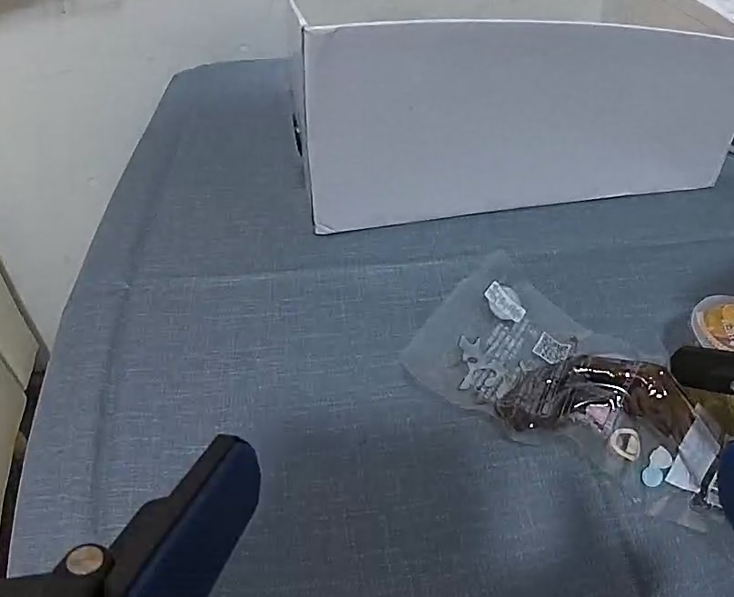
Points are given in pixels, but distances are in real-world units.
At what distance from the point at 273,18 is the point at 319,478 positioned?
0.49 meters

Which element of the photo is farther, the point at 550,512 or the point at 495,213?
the point at 495,213

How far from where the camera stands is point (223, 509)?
9.8cm

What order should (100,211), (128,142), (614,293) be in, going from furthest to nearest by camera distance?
1. (100,211)
2. (128,142)
3. (614,293)

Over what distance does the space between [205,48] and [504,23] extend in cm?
42.0

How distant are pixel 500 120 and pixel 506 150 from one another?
2.0cm

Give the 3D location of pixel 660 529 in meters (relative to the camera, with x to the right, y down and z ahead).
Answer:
(0.111, 0.093, 0.184)

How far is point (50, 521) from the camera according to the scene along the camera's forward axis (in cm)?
19.6

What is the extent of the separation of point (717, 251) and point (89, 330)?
0.36 m

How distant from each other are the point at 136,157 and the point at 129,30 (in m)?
0.25

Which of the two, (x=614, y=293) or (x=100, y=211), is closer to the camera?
(x=614, y=293)

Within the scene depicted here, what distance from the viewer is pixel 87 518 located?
0.20 m

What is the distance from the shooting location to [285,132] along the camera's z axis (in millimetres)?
394

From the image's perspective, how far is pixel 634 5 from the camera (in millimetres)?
382

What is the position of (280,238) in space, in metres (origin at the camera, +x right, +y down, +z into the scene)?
(-0.049, -0.033, 0.310)

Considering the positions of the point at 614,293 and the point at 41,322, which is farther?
the point at 41,322

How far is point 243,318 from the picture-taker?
0.886 feet

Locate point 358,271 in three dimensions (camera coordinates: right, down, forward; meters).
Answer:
(-0.005, -0.014, 0.291)

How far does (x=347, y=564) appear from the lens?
187 mm

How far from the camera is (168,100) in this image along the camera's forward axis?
445 millimetres

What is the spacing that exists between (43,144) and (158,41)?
0.21 meters

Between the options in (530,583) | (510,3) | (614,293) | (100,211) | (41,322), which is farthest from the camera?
(41,322)

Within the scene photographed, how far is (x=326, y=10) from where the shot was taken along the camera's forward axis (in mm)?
404
